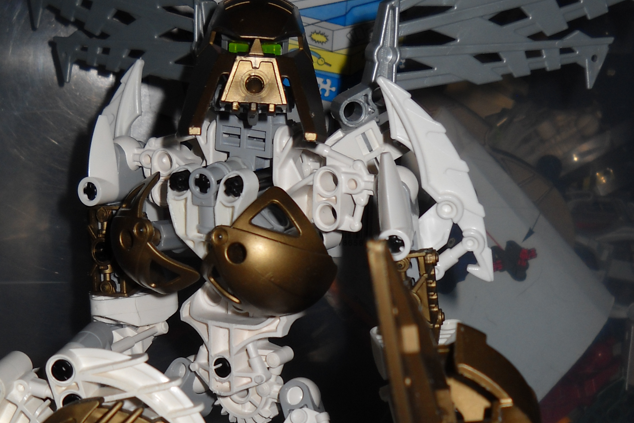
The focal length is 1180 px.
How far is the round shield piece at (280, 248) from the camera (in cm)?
27.2
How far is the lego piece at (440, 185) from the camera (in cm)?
30.8
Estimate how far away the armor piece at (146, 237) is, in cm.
28.4
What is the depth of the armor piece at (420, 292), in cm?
30.1
